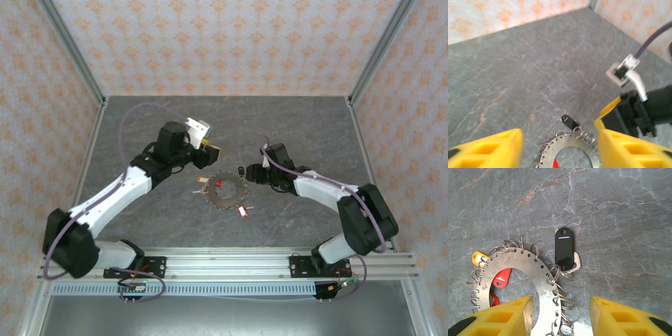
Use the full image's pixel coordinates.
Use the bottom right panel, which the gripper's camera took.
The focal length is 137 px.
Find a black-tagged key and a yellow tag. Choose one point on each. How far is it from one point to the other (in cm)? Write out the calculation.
Black-tagged key: at (564, 248), depth ≈ 15.1 cm
Yellow tag: at (477, 257), depth ≈ 22.4 cm
Offset in the image plane ≈ 14.2 cm
Depth offset = 22.4 - 15.1 = 7.3 cm
Straight-line distance = sqrt(offset in the image plane^2 + depth offset^2) = sqrt(14.2^2 + 7.3^2) = 16.0 cm
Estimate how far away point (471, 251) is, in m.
0.24
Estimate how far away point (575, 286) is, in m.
0.15
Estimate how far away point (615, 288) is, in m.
0.13
